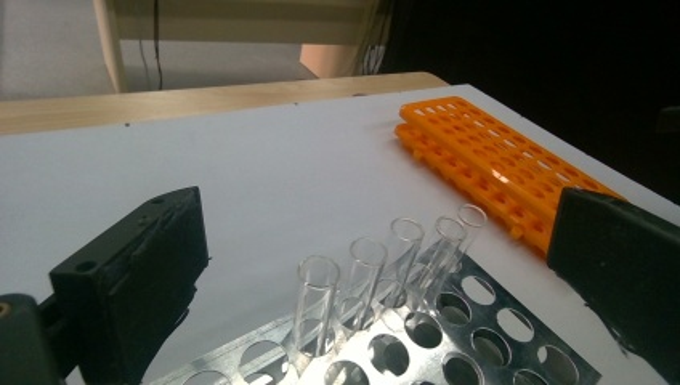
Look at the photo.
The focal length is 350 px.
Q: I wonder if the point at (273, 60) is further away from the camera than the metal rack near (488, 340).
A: yes
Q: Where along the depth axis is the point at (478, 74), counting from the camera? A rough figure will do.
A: That's 132 cm.
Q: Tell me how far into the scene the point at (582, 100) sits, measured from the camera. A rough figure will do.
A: The point at (582, 100) sits about 104 cm away.
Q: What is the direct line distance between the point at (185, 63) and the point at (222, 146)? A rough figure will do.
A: roughly 189 cm
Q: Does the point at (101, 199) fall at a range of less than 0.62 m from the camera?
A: yes
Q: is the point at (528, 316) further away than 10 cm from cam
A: yes
